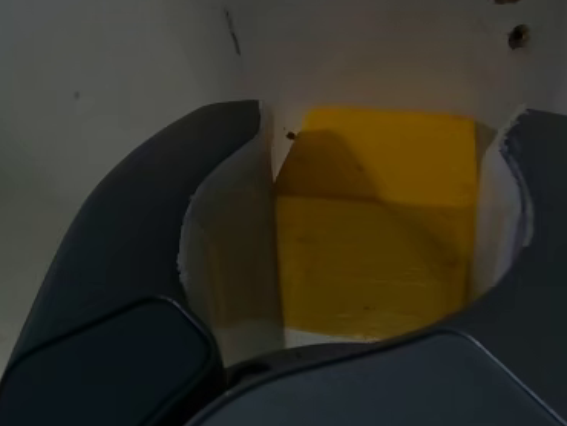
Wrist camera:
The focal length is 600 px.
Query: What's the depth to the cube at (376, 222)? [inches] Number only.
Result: 5
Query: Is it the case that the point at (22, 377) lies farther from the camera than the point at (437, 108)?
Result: Nope.
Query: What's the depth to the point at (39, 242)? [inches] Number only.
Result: 8
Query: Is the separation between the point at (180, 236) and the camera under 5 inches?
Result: Yep.
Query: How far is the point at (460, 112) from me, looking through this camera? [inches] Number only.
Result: 6
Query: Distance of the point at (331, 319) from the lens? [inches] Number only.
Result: 5
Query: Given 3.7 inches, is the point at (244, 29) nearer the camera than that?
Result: Nope.
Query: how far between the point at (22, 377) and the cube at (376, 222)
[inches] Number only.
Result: 3
